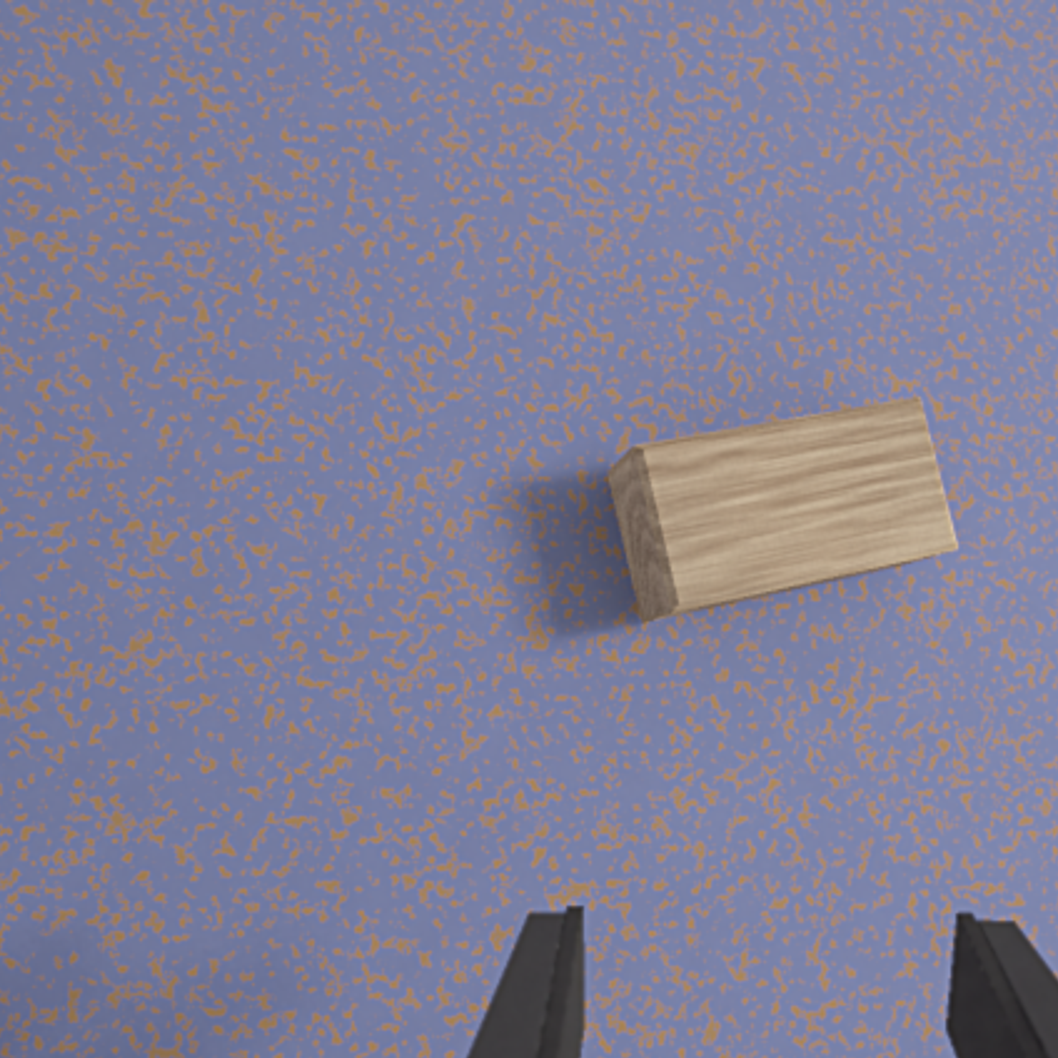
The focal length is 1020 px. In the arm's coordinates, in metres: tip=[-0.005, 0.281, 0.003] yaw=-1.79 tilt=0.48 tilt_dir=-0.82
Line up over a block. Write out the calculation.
Block: at (779, 507)
Where the gripper would land: (594, 857)
Gap right in the picture ≈ 0.027 m
Gap up in the picture ≈ 0.066 m
Picture right, in the arm's axes = (cos(yaw), sin(yaw)) = (cos(-1.79), sin(-1.79)) = (-0.217, -0.976)
Picture up, in the arm's axes = (-sin(yaw), cos(yaw)) = (0.976, -0.217)
Move = gap right × picture right + gap up × picture up = 0.027 × (-0.217, -0.976) + 0.066 × (0.976, -0.217) = (0.059, -0.041) m
Target = tip + move = (-0.005, 0.281) + (0.059, -0.041) = (0.054, 0.240) m
Length of the move = √(0.059² + (-0.041)²) = 0.072 m
Already lined up (within 0.02 m)? 0.072 ≥ 0.02, so no
